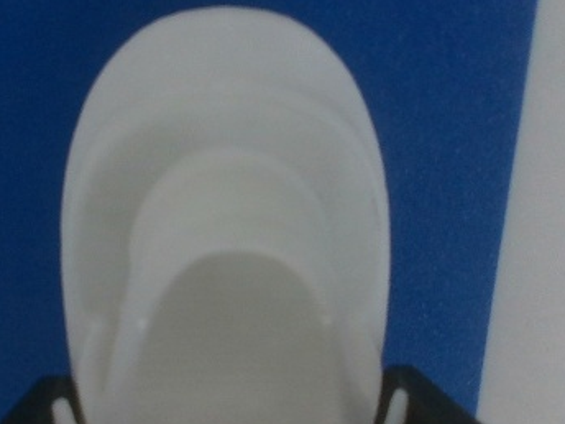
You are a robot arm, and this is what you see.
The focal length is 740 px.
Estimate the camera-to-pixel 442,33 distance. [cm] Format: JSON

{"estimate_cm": 14.9}

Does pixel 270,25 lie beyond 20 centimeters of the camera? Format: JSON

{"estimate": false}

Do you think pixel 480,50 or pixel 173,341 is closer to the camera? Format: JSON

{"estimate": "pixel 173,341"}

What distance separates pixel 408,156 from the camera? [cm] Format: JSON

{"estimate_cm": 15.5}

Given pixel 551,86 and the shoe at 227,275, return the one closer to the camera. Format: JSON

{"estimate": "shoe at 227,275"}

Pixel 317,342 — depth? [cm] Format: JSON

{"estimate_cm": 11.0}

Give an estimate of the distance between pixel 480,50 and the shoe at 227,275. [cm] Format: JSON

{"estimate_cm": 7.3}

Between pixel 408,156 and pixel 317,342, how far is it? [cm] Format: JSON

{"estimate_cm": 5.9}

